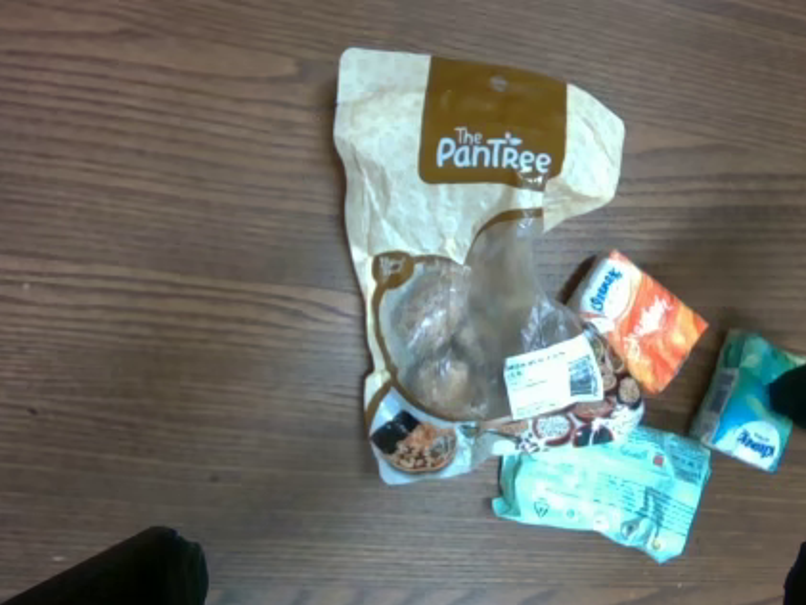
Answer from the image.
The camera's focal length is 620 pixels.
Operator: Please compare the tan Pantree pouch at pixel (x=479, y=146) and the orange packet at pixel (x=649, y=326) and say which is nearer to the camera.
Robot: The tan Pantree pouch.
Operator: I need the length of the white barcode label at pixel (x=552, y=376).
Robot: 4.6 centimetres.
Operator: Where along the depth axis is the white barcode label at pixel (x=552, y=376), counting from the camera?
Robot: 30.9 centimetres.
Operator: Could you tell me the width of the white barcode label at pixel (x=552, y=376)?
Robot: 3.1 centimetres.
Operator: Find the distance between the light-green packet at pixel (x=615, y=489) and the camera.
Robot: 34.5 centimetres.
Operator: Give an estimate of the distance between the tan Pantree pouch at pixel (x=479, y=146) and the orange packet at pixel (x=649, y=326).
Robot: 14.0 centimetres.
